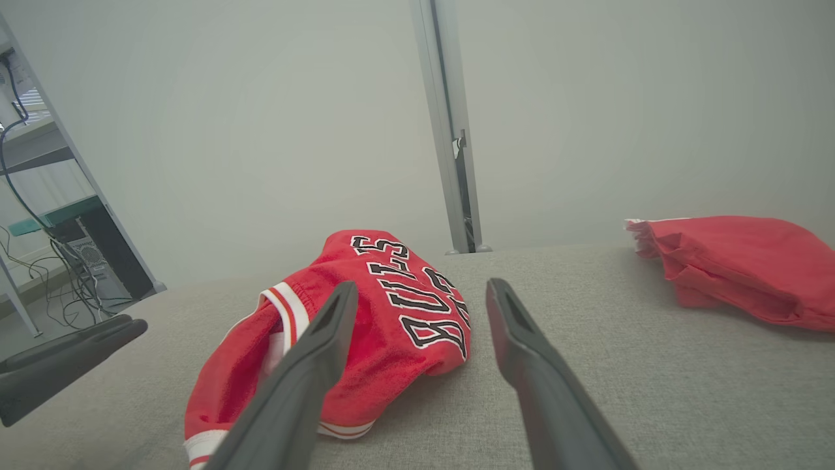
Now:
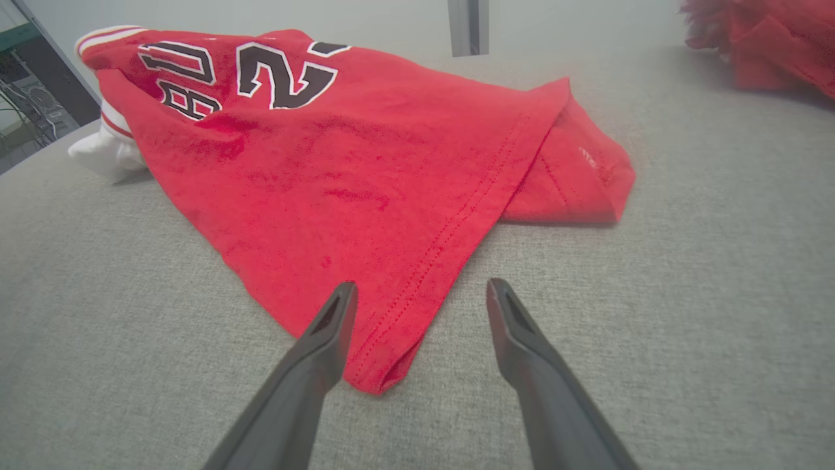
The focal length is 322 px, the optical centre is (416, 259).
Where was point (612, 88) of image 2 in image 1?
[582, 307]
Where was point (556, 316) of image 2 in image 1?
out of view
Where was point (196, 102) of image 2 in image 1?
hidden
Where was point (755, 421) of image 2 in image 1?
out of view
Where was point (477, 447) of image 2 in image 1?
out of view
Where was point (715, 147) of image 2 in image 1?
[670, 378]
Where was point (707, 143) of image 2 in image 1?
[662, 374]
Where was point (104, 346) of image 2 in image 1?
out of view
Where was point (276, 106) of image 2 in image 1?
hidden
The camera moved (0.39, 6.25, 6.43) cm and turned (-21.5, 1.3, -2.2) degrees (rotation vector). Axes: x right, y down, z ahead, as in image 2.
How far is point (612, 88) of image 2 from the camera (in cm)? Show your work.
Match in image 1: (582, 307)
Lens distortion: small
Corrected for the turn = (582, 307) rotated by (21.5, -1.3, 2.2) degrees = (575, 191)
Parallax in y = 191 - 88 = 103 px
Pixels from centre = 191 - 259 = -68 px
Depth = (focal length · move down - pixels from centre · move ahead) / parallax = (322 · 6.25 - (-68) · 6.43) / 103 = (2012.5 - (-437.24)) / 103 = 2449.74 / 103 = 23.8 cm
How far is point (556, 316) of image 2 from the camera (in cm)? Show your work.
Match in image 1: out of view, so can't triangulate
Estimated depth ≈ 12.1 cm
